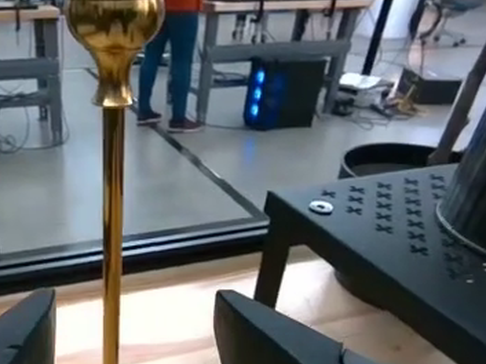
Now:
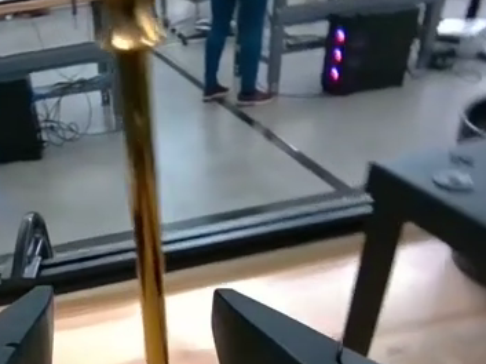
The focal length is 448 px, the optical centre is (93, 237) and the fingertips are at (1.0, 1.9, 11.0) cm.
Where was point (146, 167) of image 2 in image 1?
[116, 185]
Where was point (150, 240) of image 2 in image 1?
[115, 246]
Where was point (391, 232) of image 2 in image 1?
[281, 246]
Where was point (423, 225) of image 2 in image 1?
[307, 244]
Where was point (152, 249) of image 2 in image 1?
[115, 253]
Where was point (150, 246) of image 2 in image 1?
[114, 250]
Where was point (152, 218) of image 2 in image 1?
[117, 228]
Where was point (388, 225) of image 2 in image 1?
[279, 241]
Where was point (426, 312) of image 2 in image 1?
[314, 315]
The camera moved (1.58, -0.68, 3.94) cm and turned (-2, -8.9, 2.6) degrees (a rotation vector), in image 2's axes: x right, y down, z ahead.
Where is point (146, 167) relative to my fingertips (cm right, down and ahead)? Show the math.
Same point in image 1: (116, 185)
Lens distortion: small
With the camera's turn undone = (116, 185) rotated by (2, 8.9, -2.6) degrees = (184, 165)
Shift in x = 184 - 146 = 38 px
Pixels from centre = 184 - 93 = 91 px
Depth = (focal length · move right - pixels from centre · move ahead) / shift = (448 · 1.58 - 91 · 3.94) / 38 = (707.84 - 358.54) / 38 = 349.3 / 38 = 9.2 cm
Right of the camera = (x - centre x) · depth / focal length = (146 - 93) · 9.2 / 448 = 1.1 cm
Down from the camera = (y - centre y) · depth / focal length = (167 - 237) · 9.2 / 448 = -1.4 cm
From the fingertips = (right, down, depth) - fingertips = (1.1, -1.4, 9.2) - (1.0, 1.9, 11.0) = (0.1, -3.3, -1.8) cm
Would closing now pinch that exact spot? no
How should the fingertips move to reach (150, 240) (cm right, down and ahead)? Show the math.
Same point in image 1: (115, 246)
Lens distortion: small
With the camera's turn undone = (115, 246) rotated by (2, 8.9, -2.6) degrees = (186, 228)
Shift in x = 186 - 150 = 36 px
Pixels from centre = 186 - 93 = 93 px
Depth = (focal length · move right - pixels from centre · move ahead) / shift = (448 · 1.58 - 93 · 3.94) / 36 = (707.84 - 366.42) / 36 = 341.42 / 36 = 9.5 cm
Right of the camera = (x - centre x) · depth / focal length = (150 - 93) · 9.5 / 448 = 1.2 cm
Down from the camera = (y - centre y) · depth / focal length = (240 - 237) · 9.5 / 448 = 0.1 cm
From the fingertips = (right, down, depth) - fingertips = (1.2, 0.1, 9.5) - (1.0, 1.9, 11.0) = (0.2, -1.8, -1.5) cm
Would closing now pinch that exact spot? no
